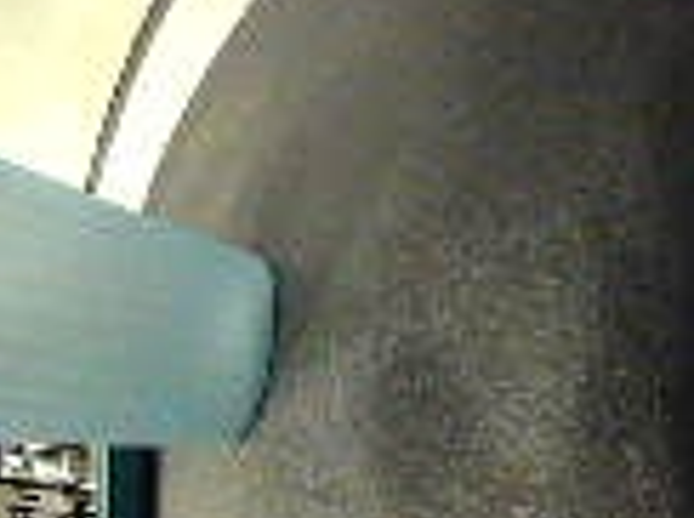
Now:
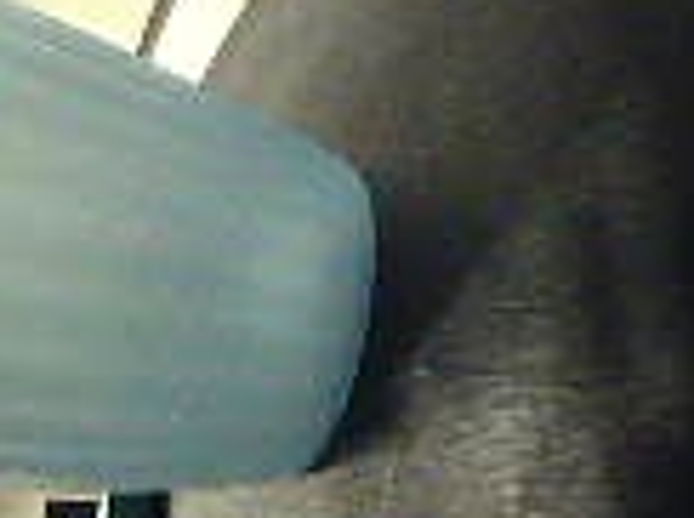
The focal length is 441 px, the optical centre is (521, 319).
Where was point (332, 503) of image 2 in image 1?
[246, 450]
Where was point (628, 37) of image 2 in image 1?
[350, 187]
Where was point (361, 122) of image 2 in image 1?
[257, 232]
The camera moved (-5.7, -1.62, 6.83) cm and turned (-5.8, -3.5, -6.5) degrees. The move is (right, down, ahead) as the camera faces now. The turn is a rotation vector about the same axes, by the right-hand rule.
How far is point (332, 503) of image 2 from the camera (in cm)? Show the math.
Same point in image 1: (246, 450)
Lens distortion: too large to triangulate
Estimated depth ≈ 8.2 cm
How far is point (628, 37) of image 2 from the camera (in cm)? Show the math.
Same point in image 1: (350, 187)
Lens distortion: too large to triangulate
Estimated depth ≈ 6.1 cm
